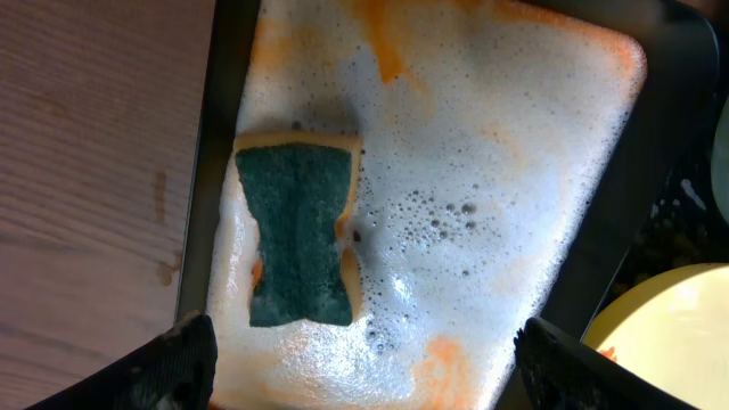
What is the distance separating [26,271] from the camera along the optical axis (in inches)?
7.73

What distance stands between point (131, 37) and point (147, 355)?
15.4 cm

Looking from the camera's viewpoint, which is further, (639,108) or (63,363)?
(63,363)

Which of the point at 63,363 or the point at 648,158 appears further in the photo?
the point at 63,363

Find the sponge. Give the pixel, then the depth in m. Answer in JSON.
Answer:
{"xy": [299, 231], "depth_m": 0.169}

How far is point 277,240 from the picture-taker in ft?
0.554

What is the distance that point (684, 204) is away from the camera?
0.659ft

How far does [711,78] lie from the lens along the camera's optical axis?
6.22 inches

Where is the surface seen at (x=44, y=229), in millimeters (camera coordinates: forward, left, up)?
(189, 167, -12)

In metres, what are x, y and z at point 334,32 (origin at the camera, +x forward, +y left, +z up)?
(0.163, 0.015, 0.076)

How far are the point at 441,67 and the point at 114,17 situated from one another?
147mm

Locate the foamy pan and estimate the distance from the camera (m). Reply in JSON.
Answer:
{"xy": [514, 136], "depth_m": 0.180}

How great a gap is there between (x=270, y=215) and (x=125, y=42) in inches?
4.00

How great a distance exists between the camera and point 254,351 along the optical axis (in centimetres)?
21.1

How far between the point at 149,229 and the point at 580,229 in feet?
0.741

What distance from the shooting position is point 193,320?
86 millimetres

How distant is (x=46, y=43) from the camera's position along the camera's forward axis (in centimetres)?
16.3

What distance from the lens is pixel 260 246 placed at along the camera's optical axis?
17.0cm
